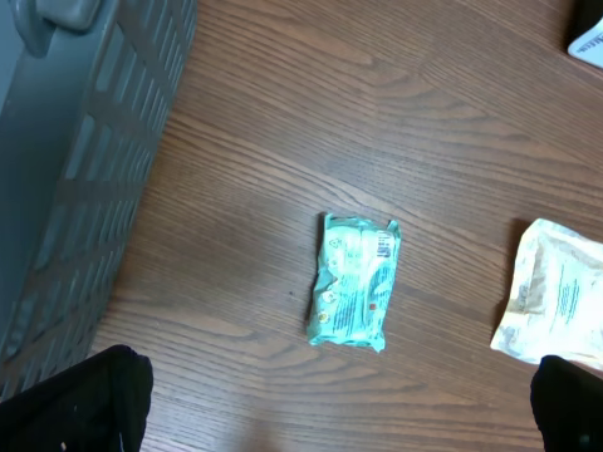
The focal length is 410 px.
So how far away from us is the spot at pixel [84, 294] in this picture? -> 9.9 inches
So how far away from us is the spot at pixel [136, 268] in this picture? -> 14.8 inches
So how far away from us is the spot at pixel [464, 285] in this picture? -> 16.1 inches
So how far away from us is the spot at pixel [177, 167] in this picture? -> 14.7 inches
